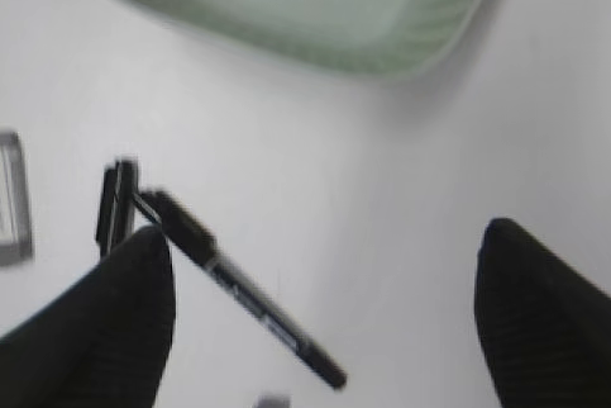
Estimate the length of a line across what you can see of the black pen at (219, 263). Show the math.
Actual span ≈ 13.6 cm
Endpoints: (141, 191), (345, 380)
Apparent span = √((345 - 141)² + (380 - 191)²) = 278 px
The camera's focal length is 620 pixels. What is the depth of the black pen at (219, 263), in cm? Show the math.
Depth = focal length × actual span / apparent span = 620 × 13.6 / 278 = 30.3 cm
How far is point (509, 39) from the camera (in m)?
0.303
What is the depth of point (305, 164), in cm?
30.2
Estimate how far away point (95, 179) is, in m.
0.298
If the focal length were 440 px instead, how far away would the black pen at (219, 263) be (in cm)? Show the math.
Depth = focal length × actual span / apparent span = 440 × 13.6 / 278 = 21.5 cm
